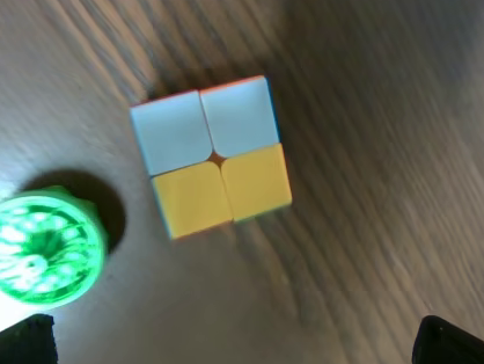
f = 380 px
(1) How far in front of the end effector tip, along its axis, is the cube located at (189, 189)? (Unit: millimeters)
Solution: 52
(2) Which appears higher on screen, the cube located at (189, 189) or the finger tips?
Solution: the cube located at (189, 189)
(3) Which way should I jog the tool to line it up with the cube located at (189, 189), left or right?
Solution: left
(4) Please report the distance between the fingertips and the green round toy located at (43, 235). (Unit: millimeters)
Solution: 96
